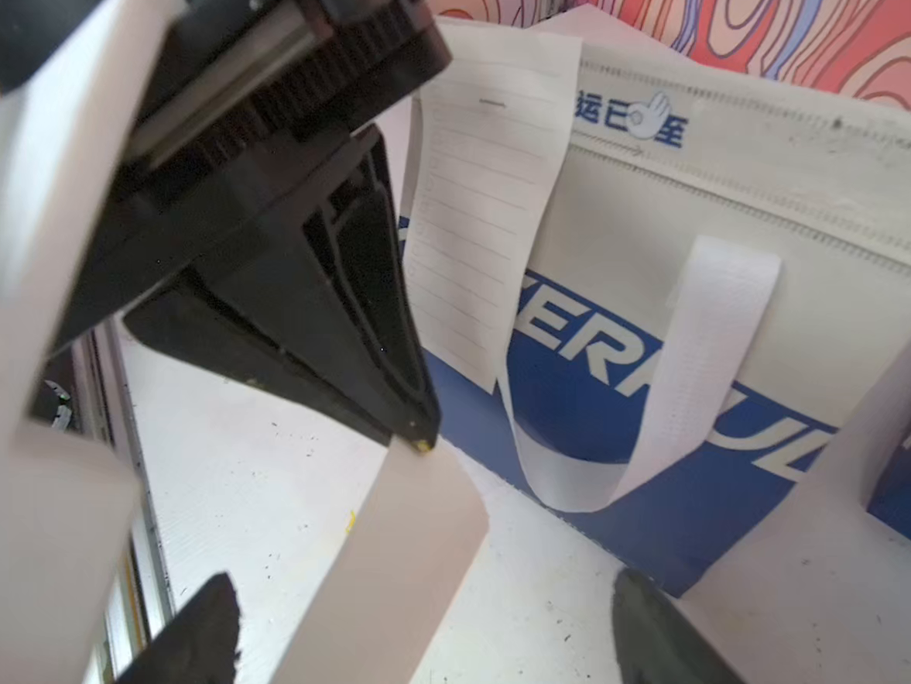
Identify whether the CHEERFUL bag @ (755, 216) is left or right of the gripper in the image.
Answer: I'm going with right.
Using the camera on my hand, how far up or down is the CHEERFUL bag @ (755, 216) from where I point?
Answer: Shift 34 millimeters up to line up.
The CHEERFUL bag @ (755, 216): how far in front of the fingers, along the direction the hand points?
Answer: I'd say 107 millimeters.
